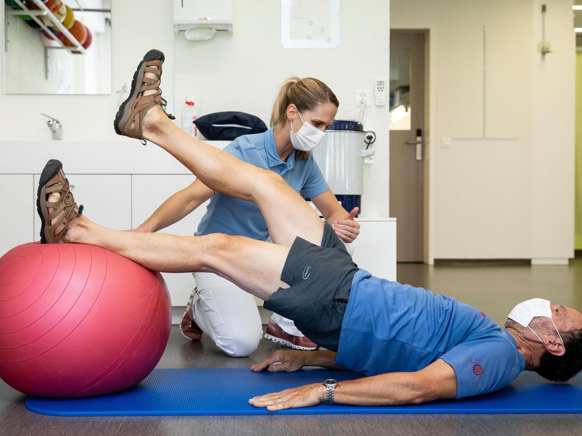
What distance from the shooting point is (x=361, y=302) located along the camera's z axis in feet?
5.33

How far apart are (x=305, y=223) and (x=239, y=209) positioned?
23.3 inches

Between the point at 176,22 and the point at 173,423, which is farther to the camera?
the point at 176,22

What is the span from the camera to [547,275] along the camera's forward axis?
5160 mm

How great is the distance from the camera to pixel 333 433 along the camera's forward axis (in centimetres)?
146

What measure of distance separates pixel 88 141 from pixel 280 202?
1.66 meters

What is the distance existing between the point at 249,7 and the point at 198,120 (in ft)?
2.94

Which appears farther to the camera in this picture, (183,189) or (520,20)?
(520,20)

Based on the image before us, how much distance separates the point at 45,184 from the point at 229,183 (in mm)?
557

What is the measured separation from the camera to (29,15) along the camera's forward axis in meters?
3.59

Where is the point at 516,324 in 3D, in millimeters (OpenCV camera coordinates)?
(708, 334, 1823)

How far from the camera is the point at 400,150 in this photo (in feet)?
20.8

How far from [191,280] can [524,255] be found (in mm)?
4367

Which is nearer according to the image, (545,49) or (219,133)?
(219,133)

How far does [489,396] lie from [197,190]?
1.25m

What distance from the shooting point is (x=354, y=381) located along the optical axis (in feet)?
5.32

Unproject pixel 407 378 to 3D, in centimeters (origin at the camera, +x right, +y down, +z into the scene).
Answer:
(32, 44, 156)

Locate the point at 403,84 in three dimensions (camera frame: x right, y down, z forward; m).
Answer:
(1.24, -1.47, 6.36)

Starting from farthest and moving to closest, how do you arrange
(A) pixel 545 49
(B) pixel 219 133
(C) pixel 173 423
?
(A) pixel 545 49, (B) pixel 219 133, (C) pixel 173 423

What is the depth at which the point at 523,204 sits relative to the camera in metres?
6.22

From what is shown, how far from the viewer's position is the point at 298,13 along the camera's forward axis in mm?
3626

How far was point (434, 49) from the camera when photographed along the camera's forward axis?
6.08 meters

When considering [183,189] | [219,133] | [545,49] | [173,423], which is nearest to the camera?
[173,423]
